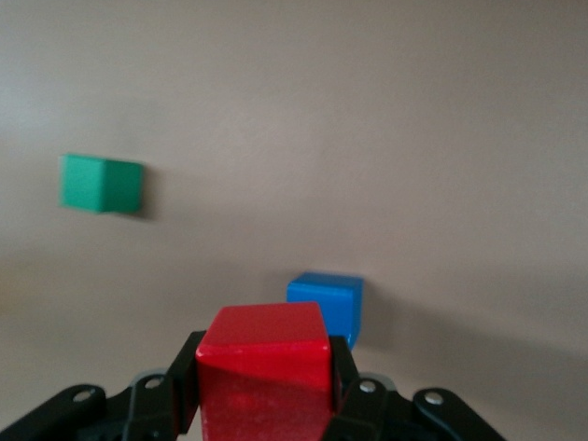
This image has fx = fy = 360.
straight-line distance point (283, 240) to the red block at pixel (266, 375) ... 18.9cm
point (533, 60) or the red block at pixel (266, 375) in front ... the red block at pixel (266, 375)
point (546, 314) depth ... 25.6cm
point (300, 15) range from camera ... 30.1cm
